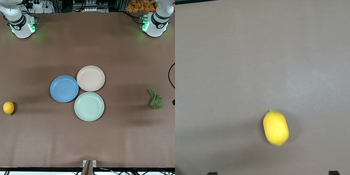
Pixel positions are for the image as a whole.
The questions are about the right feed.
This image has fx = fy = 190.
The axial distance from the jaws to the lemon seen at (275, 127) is 272 mm.
